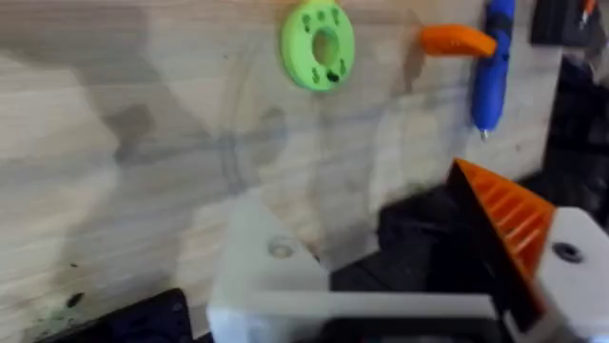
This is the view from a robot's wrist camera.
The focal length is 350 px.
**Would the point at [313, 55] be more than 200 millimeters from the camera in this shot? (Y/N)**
Y

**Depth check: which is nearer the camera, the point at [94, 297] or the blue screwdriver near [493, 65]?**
point at [94, 297]

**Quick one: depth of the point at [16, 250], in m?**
0.257

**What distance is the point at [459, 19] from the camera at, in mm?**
544

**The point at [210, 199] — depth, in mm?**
343

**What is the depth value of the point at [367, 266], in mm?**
497

